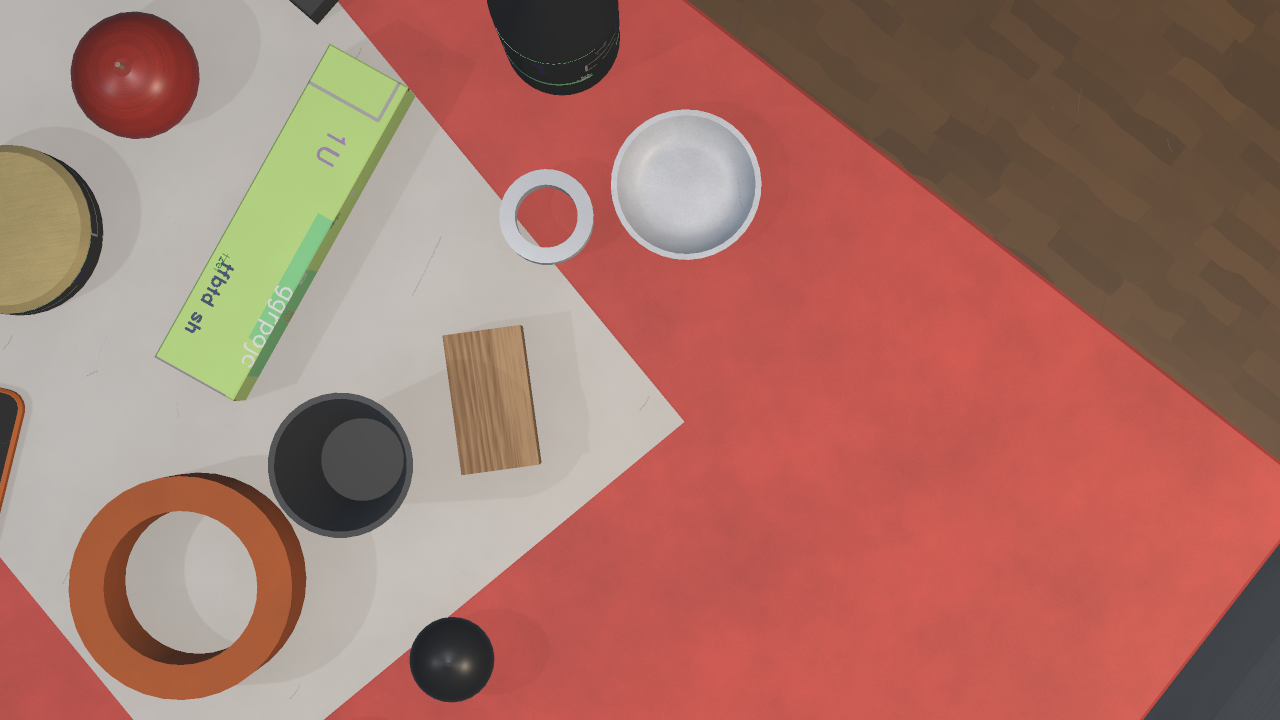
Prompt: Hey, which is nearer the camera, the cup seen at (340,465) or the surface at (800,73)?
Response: cup seen at (340,465)

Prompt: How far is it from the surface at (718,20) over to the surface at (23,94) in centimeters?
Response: 90.2

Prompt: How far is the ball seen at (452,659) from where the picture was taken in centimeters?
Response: 113.5

